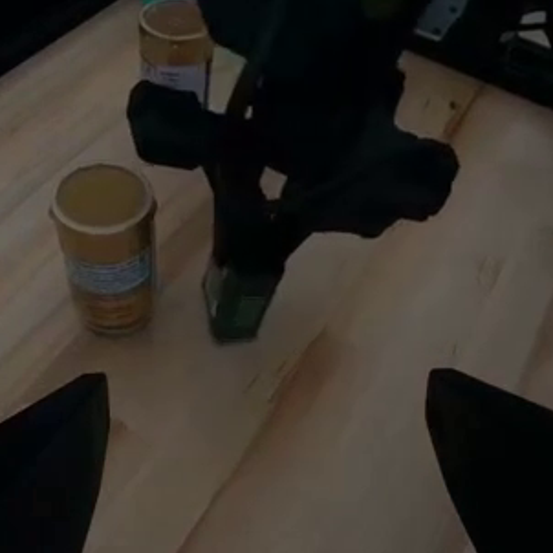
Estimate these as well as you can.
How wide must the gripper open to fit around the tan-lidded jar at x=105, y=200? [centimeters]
Roughly 5.4 cm

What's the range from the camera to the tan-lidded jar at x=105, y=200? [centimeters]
Roughly 34.1 cm

